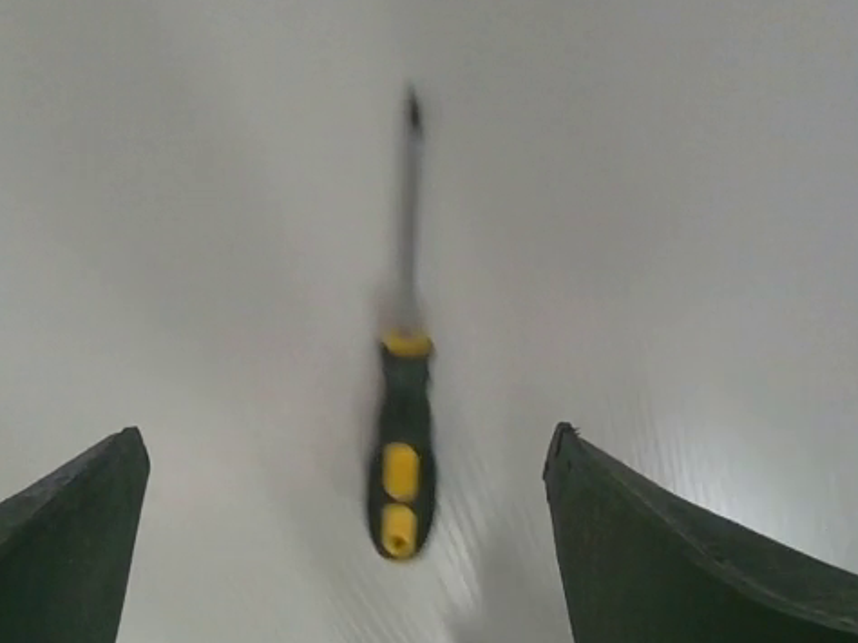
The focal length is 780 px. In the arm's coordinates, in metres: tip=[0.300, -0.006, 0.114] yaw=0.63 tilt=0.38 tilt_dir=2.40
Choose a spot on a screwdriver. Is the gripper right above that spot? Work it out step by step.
Screwdriver: pixel (400, 451)
Spot straight below the gripper: (375, 242)
Gap right in the picture ≈ 0.011 m
Gap up in the picture ≈ -0.067 m
Picture right, in the arm's axes = (cos(yaw), sin(yaw)) = (cos(0.63), sin(0.63)) = (0.808, 0.589)
Picture up, in the arm's axes = (-sin(yaw), cos(yaw)) = (-0.589, 0.808)
Move = gap right × picture right + gap up × picture up = 0.011 × (0.808, 0.589) + (-0.067) × (-0.589, 0.808) = (0.048, -0.048) m
Goal = tip + move = (0.300, -0.006) + (0.048, -0.048) = (0.348, -0.054) m
Distance to move = √(0.048² + (-0.048)²) = 0.068 m
Lined up (within 0.02 m)? 0.068 ≥ 0.02, so no
